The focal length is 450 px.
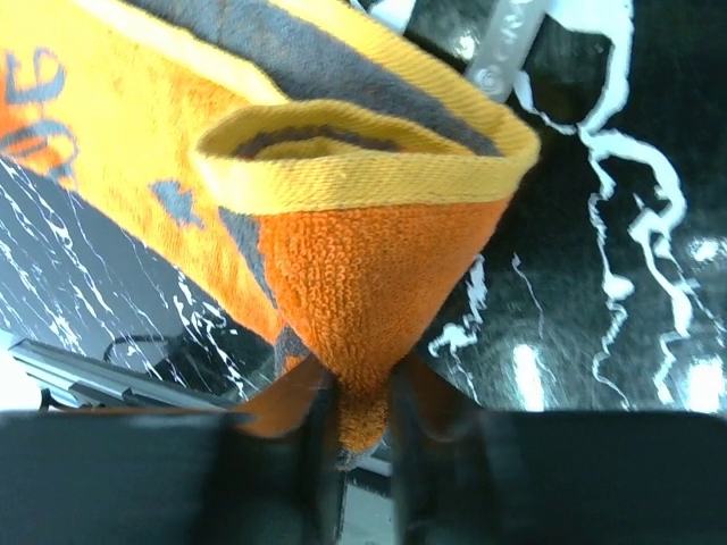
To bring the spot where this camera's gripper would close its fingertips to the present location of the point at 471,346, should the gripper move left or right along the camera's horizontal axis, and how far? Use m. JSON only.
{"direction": "right", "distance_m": 0.038}

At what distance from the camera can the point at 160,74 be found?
15.7 cm

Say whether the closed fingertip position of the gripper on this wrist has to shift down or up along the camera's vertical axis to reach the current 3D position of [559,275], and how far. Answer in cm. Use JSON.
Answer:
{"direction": "up", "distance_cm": 2.0}

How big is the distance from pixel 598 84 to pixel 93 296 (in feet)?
1.16

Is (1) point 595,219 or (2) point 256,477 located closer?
(2) point 256,477

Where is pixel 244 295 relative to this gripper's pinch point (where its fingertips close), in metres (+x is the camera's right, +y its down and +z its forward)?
(-0.052, -0.011, 0.045)

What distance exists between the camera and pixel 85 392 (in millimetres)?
479

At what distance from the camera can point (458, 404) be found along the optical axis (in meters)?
0.08

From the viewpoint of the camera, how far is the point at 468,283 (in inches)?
5.65

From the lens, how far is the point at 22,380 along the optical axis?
641 mm

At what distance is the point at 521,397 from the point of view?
0.16 meters

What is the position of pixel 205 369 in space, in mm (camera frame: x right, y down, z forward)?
(-108, 61, 294)

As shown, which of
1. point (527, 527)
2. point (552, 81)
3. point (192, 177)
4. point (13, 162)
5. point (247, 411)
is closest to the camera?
point (527, 527)

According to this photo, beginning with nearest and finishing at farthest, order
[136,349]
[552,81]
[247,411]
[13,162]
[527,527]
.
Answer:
[527,527]
[247,411]
[552,81]
[13,162]
[136,349]

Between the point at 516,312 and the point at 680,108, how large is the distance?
0.07m

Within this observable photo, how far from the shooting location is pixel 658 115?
0.09 m

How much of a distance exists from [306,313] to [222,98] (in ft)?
0.30

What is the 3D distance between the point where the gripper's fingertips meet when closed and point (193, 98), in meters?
0.10

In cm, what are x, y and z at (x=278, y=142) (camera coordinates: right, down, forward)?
(-2.2, -3.3, 10.9)

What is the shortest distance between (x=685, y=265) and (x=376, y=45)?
93 mm

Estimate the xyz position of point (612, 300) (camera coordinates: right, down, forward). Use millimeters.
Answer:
(67, 6, 121)

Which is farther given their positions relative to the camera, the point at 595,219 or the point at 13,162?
the point at 13,162

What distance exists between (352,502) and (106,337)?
0.805 ft

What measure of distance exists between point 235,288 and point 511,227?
123mm

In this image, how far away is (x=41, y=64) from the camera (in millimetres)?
190

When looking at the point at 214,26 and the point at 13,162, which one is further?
the point at 13,162

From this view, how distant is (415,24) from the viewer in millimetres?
110
